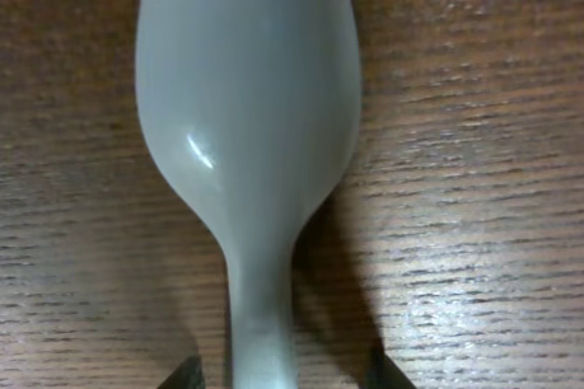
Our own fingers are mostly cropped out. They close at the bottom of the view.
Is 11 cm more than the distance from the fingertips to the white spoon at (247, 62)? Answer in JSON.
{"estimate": true}

